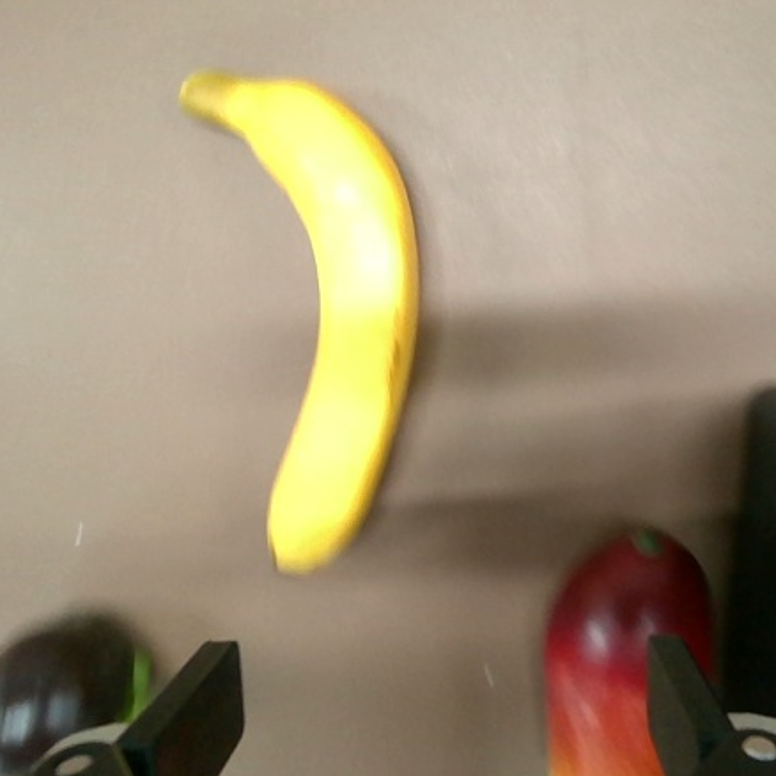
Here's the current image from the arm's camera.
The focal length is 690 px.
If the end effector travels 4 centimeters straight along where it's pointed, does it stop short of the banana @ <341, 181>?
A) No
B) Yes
B
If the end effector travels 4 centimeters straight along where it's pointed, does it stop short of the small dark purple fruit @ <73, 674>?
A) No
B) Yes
B
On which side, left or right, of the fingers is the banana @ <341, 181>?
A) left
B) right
A
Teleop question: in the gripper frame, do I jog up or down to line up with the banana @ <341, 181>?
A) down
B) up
B
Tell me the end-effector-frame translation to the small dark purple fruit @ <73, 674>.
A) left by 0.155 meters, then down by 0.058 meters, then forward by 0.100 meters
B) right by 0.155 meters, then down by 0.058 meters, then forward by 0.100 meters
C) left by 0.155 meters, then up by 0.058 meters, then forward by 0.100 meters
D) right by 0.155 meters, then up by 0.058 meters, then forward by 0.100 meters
A
